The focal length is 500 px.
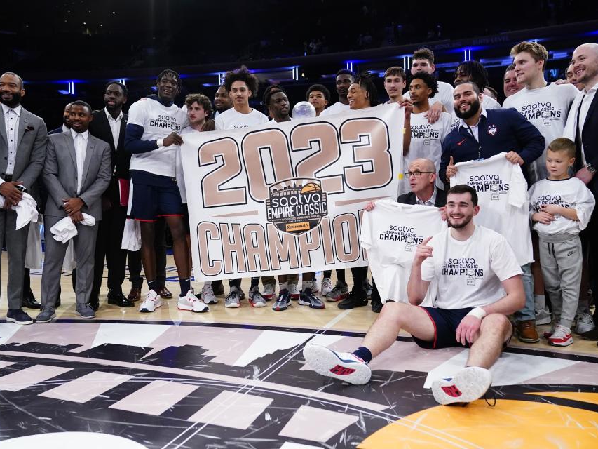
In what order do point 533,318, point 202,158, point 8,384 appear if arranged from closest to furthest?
point 8,384 < point 533,318 < point 202,158

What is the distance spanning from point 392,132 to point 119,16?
19980 millimetres

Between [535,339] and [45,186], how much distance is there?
382 cm

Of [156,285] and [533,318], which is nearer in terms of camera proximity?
[533,318]

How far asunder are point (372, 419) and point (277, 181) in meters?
2.50

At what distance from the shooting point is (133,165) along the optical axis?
425cm

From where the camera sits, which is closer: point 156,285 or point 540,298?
point 540,298

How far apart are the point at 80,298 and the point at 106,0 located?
1937 cm

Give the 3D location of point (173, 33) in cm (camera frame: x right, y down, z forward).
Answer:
(-493, -749, 1955)

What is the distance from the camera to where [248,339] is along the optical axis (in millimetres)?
3295

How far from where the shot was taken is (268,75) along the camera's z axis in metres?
17.0

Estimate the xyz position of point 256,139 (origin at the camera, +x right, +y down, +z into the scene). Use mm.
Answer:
(-365, -725, 4250)

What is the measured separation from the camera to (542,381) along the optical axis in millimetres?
2489

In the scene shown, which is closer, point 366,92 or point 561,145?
point 561,145

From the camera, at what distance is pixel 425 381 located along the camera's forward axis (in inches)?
99.0

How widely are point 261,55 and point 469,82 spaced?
1507cm

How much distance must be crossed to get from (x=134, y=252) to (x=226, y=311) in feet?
3.96

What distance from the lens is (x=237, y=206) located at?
4263 millimetres

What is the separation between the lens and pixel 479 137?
3504 millimetres

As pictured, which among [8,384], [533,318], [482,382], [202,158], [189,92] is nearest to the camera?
[482,382]

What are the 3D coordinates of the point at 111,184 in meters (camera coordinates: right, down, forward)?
(-1.71, -0.37, 4.52)

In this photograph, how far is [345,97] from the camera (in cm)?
512

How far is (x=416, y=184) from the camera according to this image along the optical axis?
3.62 m
